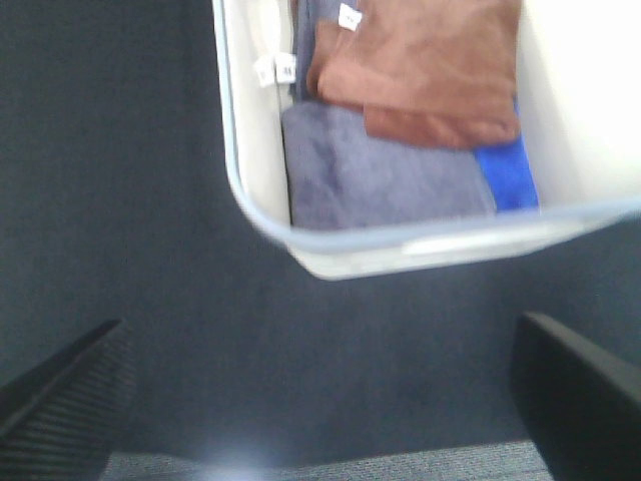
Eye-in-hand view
The picture puts the spot at pixel 151,245 at a depth of 18.0 in.
The range from the camera to the spot at pixel 305,187 is 16.6 in.
Measured in 3D, the distance from the spot at pixel 305,187 to the spot at pixel 34,307 is 10.3 in.
From where the picture was taken, the spot at pixel 496,53 is about 16.0 in away.
Between the spot at pixel 617,188 and the spot at pixel 329,154, the one that comes first in depth is the spot at pixel 617,188.
The actual distance between the spot at pixel 151,245 and the spot at pixel 329,456 is close to 9.3 in.
